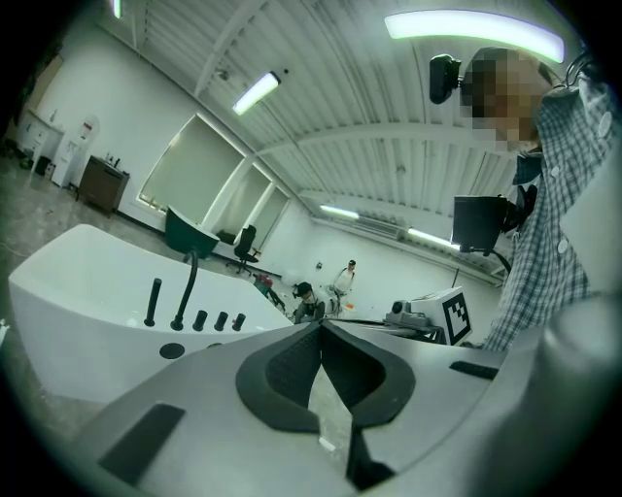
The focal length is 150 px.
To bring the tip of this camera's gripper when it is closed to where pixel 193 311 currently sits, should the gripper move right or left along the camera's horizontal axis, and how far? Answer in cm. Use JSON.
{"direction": "left", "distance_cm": 61.4}

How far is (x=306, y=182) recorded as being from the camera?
3994 mm

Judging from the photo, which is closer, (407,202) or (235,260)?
(407,202)

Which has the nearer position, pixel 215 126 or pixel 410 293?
pixel 215 126

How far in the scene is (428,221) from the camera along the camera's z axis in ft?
7.77

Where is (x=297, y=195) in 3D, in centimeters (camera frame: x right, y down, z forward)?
(-54.7, -165.4, 450.1)

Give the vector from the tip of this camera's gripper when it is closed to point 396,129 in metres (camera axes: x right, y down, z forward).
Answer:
(0.905, -1.389, 1.157)

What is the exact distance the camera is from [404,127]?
1.21m

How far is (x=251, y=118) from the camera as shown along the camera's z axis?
225.1 centimetres

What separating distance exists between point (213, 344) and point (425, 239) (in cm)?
444.1

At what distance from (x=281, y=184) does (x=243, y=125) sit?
6.465 feet

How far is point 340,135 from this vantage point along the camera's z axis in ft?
5.70

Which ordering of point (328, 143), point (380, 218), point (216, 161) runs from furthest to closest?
point (380, 218) → point (216, 161) → point (328, 143)

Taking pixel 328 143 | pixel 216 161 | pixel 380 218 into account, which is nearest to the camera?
pixel 328 143

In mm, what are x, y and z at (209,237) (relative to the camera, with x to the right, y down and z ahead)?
(-2194, -210, 2665)

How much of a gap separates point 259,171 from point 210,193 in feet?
4.65

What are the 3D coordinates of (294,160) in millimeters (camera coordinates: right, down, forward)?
(-475, -2053, 3151)

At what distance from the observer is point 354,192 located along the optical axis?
328.7 cm

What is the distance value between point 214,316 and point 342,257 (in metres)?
4.28

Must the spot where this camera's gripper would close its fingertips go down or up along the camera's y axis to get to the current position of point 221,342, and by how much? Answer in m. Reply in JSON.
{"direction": "down", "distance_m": 0.401}

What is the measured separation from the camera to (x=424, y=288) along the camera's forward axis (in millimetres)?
3260

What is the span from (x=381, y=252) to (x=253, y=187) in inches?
161.16

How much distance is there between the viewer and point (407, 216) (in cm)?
262.1

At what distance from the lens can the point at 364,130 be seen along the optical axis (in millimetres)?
1506

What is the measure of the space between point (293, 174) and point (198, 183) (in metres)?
2.43

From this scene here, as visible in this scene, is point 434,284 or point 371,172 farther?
point 434,284

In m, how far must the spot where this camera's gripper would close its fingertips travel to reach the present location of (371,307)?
4.35
